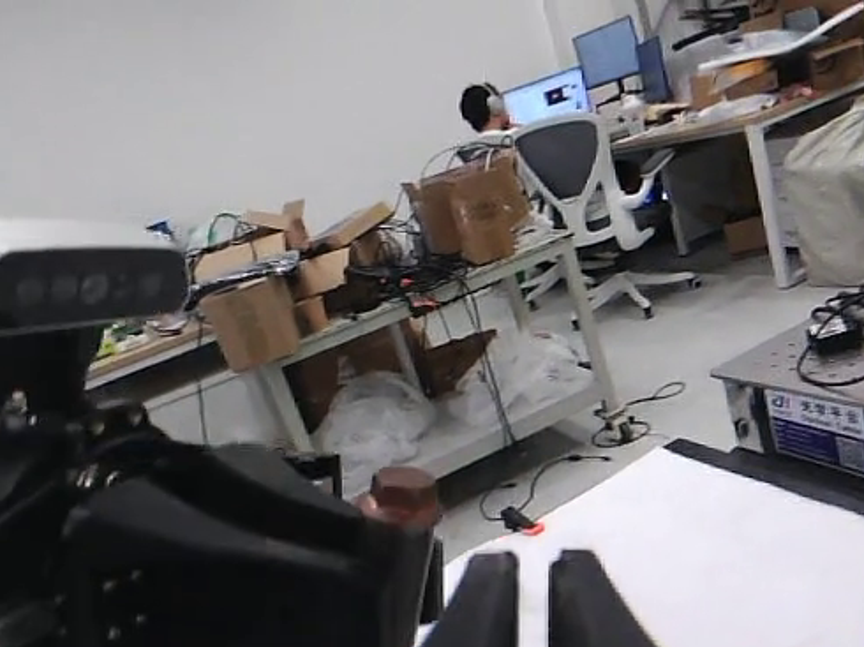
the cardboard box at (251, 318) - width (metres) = 0.21
